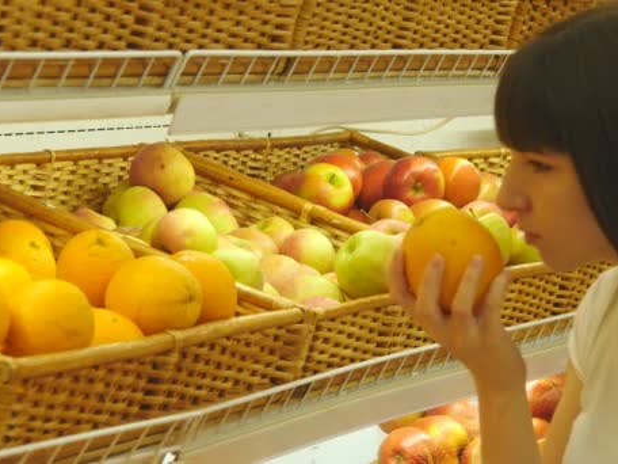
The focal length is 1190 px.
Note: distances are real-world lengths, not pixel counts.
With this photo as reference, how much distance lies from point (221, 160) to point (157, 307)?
1.03 m

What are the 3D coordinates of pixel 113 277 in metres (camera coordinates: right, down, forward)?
(-0.24, 0.06, 1.48)

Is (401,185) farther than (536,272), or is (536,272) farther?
(401,185)

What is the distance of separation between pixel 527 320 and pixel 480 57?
481 mm

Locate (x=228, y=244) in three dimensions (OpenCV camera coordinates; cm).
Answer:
(-13, 2, 189)

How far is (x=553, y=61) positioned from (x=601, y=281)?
497 mm

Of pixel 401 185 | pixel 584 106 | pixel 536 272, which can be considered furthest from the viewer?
pixel 401 185

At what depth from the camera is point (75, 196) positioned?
2.09 metres

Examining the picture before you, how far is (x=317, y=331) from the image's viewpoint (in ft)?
5.35

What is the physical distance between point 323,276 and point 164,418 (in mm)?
643

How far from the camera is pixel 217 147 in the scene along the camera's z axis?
238 centimetres

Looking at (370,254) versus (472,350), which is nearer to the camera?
(472,350)

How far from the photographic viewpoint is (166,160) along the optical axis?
2.12 metres

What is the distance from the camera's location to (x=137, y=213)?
2041 mm

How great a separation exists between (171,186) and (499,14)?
25.3 inches

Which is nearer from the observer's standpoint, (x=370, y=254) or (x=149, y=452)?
(x=149, y=452)

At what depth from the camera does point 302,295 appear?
6.06 feet

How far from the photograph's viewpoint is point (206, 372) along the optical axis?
146cm

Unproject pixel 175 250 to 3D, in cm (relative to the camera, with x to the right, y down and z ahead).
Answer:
(-21, 3, 184)

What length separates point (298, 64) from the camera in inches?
63.4

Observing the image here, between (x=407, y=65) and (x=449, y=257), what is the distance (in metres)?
0.58

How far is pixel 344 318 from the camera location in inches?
66.3

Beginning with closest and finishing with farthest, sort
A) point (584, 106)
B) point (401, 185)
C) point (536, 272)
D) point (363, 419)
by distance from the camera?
point (584, 106) → point (363, 419) → point (536, 272) → point (401, 185)
